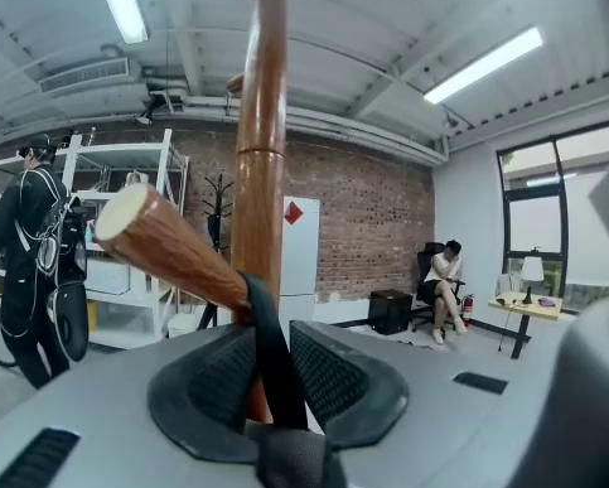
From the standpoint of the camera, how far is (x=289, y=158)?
1978 mm

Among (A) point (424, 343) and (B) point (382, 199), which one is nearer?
(A) point (424, 343)

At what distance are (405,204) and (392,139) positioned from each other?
0.930 metres

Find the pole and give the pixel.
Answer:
[259, 162]

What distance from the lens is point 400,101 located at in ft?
5.776

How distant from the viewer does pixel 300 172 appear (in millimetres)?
2031

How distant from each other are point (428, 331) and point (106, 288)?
10.768 feet

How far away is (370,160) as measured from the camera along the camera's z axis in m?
2.361

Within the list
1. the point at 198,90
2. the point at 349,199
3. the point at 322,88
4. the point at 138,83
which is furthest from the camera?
the point at 349,199

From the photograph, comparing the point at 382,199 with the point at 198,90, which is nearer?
the point at 198,90

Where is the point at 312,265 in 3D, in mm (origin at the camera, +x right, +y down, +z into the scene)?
(61, 168, 1493)

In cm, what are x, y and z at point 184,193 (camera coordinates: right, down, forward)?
(-117.9, -50.0, 160.3)

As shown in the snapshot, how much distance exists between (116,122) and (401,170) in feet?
12.280

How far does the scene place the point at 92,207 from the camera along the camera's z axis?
1.138 meters

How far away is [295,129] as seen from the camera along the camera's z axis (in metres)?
1.912

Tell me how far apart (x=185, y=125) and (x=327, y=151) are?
164.7 cm

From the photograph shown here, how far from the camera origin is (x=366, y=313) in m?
2.395

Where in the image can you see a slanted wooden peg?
[165,245]

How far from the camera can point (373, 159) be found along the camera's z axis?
2385mm
